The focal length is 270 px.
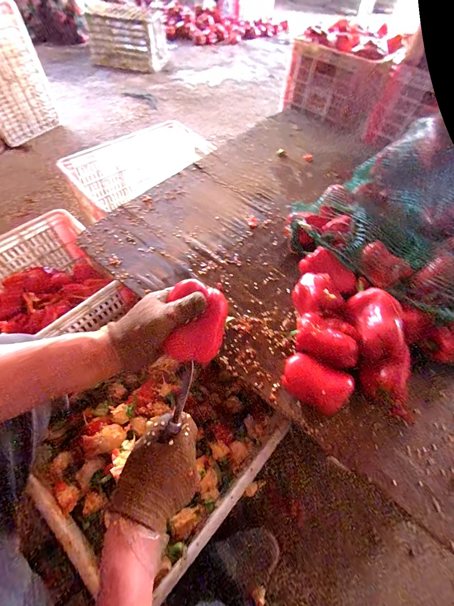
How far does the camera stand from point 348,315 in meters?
0.506

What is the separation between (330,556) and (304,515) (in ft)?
0.321

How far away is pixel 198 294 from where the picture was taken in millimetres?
335

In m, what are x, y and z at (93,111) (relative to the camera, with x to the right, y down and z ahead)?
(-0.808, -1.161, 1.616)

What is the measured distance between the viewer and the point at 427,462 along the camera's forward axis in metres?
0.450

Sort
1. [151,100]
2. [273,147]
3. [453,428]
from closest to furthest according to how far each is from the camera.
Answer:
[453,428]
[273,147]
[151,100]

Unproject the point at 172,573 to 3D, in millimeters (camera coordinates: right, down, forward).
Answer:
(-84, 419, 412)

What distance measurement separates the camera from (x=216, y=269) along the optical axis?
631 mm

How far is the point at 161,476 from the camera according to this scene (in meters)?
0.299

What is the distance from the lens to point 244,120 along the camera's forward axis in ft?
6.263

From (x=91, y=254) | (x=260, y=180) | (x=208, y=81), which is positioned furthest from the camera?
(x=208, y=81)

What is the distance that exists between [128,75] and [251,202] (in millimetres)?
2147

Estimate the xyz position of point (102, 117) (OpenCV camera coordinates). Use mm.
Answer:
(-757, -1126, 1616)

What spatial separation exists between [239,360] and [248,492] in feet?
1.429

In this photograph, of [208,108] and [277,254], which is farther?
[208,108]

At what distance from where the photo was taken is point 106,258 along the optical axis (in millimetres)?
631

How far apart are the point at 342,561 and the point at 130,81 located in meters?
2.901

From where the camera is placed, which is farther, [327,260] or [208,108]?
[208,108]

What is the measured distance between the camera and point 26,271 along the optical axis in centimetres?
82.0

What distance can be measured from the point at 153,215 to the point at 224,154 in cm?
35.6

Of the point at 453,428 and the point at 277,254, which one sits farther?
the point at 277,254

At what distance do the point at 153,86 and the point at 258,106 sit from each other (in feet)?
2.563

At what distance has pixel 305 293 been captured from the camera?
1.810ft
